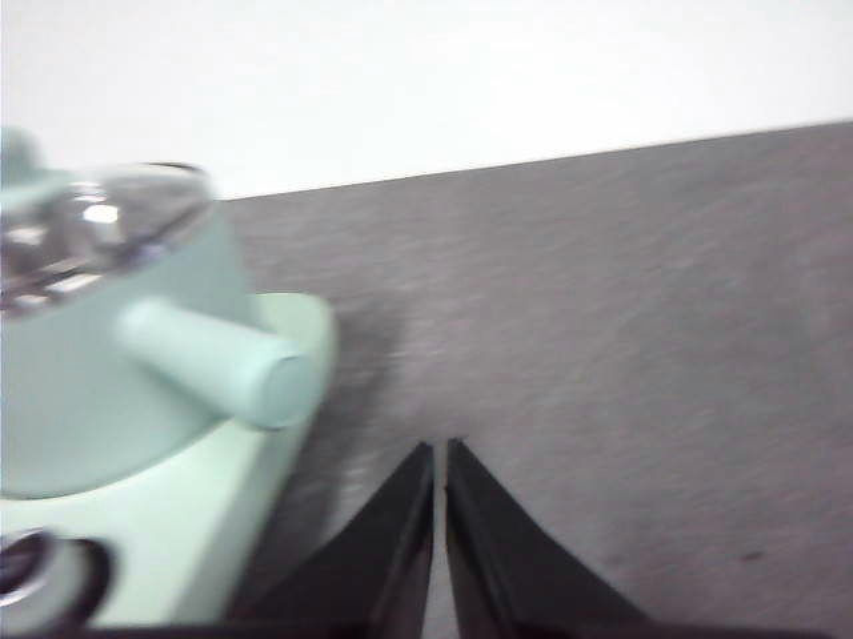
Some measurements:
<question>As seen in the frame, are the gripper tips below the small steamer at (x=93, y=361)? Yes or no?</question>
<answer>Yes</answer>
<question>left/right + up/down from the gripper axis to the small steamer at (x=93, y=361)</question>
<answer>13.1 centimeters left, 2.6 centimeters down</answer>
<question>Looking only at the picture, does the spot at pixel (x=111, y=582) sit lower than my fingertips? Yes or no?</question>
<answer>Yes</answer>
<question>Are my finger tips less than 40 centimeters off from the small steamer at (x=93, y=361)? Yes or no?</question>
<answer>Yes</answer>
